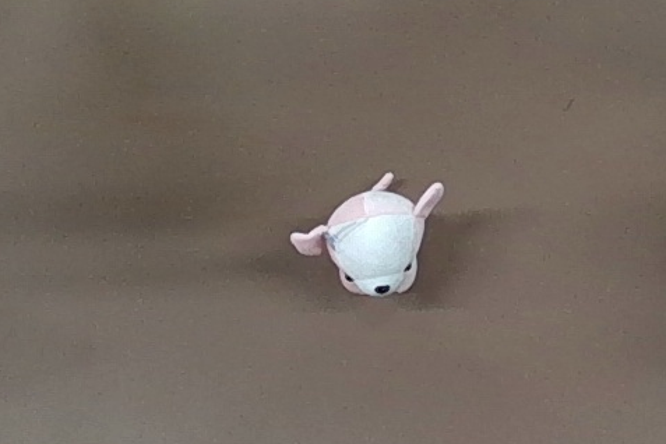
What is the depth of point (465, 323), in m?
1.098
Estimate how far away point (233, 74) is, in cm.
122.3
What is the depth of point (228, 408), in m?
1.066
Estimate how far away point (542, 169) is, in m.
1.164
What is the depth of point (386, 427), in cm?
105.4
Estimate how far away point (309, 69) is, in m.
1.224
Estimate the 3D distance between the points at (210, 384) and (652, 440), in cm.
51.5
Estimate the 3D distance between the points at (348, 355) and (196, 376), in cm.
17.9
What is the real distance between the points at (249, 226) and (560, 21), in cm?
49.5
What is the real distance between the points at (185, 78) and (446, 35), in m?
0.351
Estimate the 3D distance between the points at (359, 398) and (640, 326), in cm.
34.1
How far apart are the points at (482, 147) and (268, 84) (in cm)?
29.7
